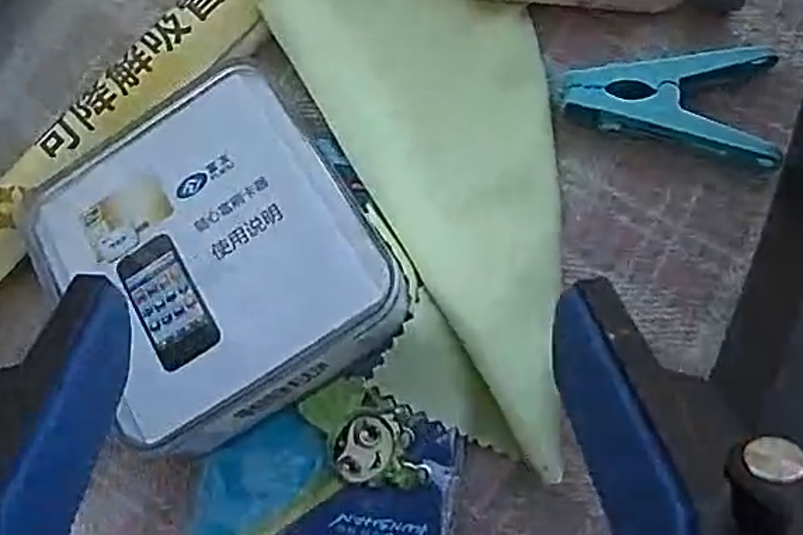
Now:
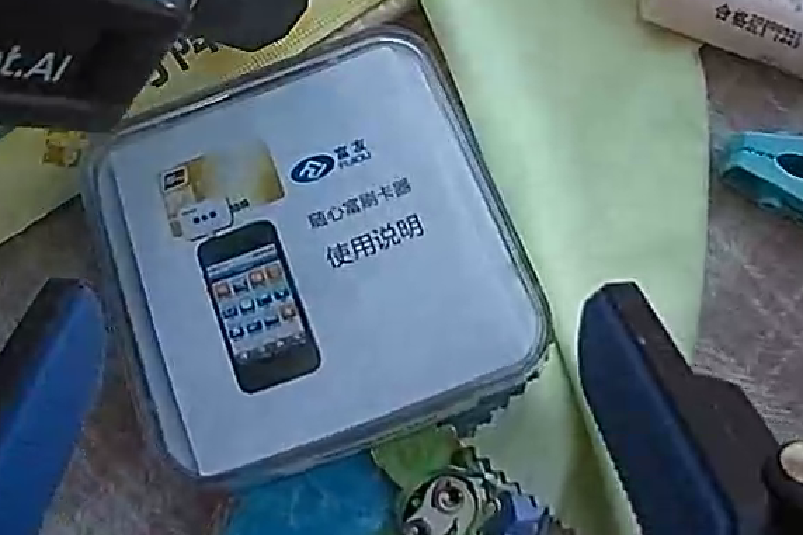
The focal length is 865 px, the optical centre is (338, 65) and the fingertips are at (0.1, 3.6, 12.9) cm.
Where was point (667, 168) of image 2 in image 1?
[508, 119]
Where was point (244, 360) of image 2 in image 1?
[164, 346]
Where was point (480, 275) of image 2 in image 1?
[333, 240]
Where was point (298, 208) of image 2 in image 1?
[185, 219]
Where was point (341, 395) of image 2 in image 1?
[242, 359]
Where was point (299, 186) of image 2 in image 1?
[184, 201]
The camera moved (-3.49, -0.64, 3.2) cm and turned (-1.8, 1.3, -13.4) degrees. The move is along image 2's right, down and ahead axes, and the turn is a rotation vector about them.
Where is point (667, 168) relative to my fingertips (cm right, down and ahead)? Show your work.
Match in image 1: (508, 119)
Lens distortion: too large to triangulate
Depth by eye ≈ 16.7 cm
Right of the camera ≈ 6.7 cm
Down from the camera ≈ 2.1 cm
From the fingertips = (right, down, depth) - fingertips = (6.7, 2.1, 16.7) - (0.1, 3.6, 12.9) = (6.6, -1.5, 3.8) cm
Between the fingers? no
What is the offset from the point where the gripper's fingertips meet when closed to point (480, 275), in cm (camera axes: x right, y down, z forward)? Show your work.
Match in image 1: (333, 240)
Lens distortion: small
With the camera's turn undone = (333, 240) rotated by (1.8, -1.3, 13.4) degrees = (277, 204)
Shift in x = 277 - 480 = -203 px
Pixels from centre = 277 - 338 = -61 px
Depth = (focal length · move right - pixels from centre · move ahead) / shift = (865 · (-3.49) - (-61) · 3.2) / (-203) = (-3018.85 - (-195.2)) / (-203) = -2823.65 / (-203) = 13.9 cm
Right of the camera ≈ 2.4 cm
Down from the camera ≈ 3.5 cm
From the fingertips = (right, down, depth) - fingertips = (2.4, 3.5, 13.9) - (0.1, 3.6, 12.9) = (2.3, -0.1, 1.0) cm
Between the fingers? maybe
